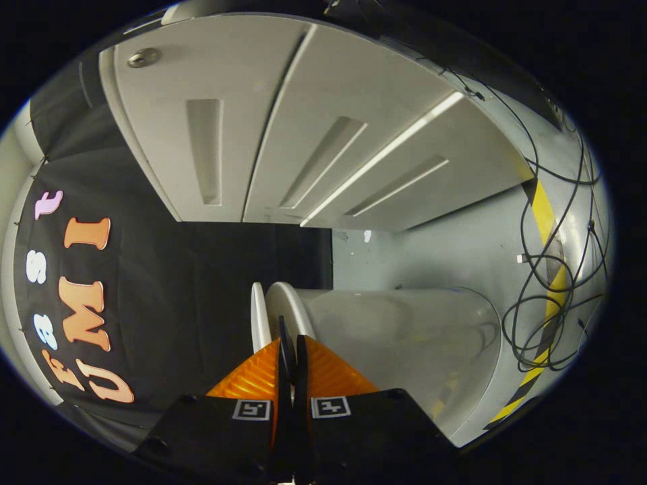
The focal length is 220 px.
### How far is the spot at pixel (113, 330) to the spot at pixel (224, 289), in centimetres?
58

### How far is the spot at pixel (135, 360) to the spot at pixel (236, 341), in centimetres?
51

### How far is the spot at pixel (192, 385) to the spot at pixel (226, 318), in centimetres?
46

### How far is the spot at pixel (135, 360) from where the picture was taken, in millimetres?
555

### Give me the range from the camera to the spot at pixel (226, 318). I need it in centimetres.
81

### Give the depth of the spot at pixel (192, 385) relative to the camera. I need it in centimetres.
68

